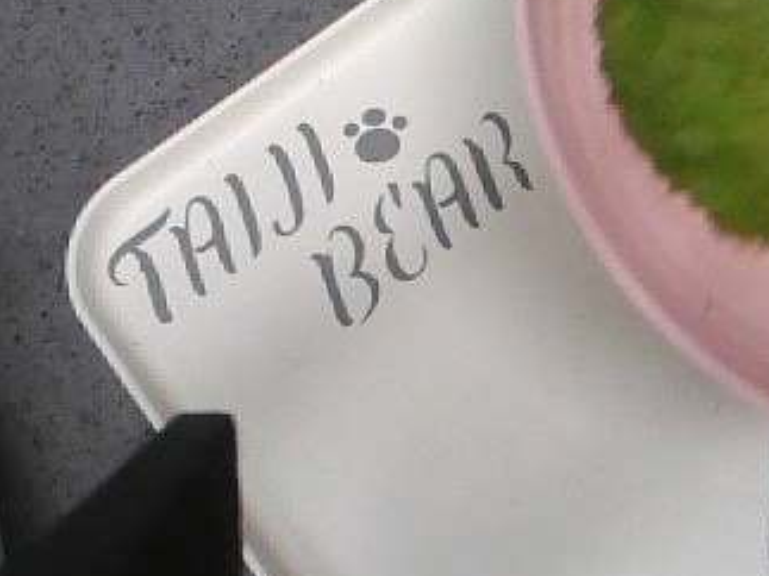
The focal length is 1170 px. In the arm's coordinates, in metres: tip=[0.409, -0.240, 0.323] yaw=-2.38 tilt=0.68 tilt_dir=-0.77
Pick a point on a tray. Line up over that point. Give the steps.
Tray: at (510, 505)
Spot straight below the gripper: (507, 522)
Offset right in the image ≈ 0.001 m
Offset up in the image ≈ 0.005 m
Image right, in the arm's axes = (cos(yaw), sin(yaw)) = (cos(-2.38), sin(-2.38)) = (-0.724, -0.690)
Image up, in the arm's axes = (-sin(yaw), cos(yaw)) = (0.690, -0.724)
Move = offset right × image right + offset up × image up = 0.001 × (-0.724, -0.690) + 0.005 × (0.690, -0.724) = (0.003, -0.004) m
Target = tip + move = (0.409, -0.240) + (0.003, -0.004) = (0.412, -0.244) m
Distance to move = √(0.003² + (-0.004)²) = 0.005 m
Lined up before moving (within 0.02 m)? 0.005 < 0.02, so yes
